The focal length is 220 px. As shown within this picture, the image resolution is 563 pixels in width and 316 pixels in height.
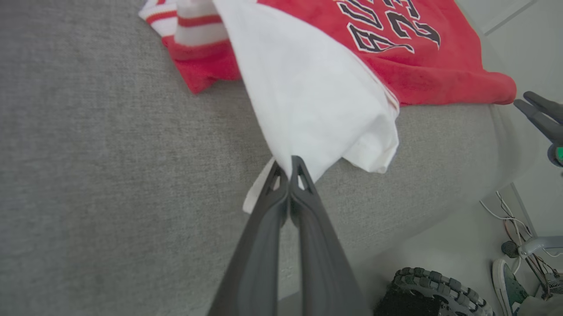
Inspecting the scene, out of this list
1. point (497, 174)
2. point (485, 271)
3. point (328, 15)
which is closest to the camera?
point (328, 15)

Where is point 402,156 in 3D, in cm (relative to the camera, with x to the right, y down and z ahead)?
(8.9, 0.4, 15.6)

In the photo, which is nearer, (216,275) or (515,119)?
(216,275)

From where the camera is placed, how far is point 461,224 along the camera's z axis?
548 millimetres

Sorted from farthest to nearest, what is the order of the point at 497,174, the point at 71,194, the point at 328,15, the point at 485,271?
the point at 485,271 → the point at 497,174 → the point at 328,15 → the point at 71,194

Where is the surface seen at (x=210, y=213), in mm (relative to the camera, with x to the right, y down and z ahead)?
(-30, 27, 93)

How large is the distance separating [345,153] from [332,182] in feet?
0.07

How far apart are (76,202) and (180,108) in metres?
0.05

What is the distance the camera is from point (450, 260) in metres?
0.49

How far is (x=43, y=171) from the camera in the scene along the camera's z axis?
2.74 inches

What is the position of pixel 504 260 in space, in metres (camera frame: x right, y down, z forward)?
(0.632, 0.309, 0.574)

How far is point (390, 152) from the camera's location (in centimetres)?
13.9

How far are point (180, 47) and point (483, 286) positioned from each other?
79.6 centimetres

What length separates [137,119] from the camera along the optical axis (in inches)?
3.38

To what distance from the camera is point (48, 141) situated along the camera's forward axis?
0.07 meters

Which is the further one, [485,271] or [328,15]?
[485,271]

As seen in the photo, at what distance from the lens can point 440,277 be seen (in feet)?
1.10

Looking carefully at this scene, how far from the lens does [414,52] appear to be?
0.18 metres

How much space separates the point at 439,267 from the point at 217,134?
588 millimetres

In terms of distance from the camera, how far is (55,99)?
0.07m

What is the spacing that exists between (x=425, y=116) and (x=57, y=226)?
231mm

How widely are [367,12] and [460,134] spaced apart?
0.14 m

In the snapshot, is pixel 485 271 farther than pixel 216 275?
Yes
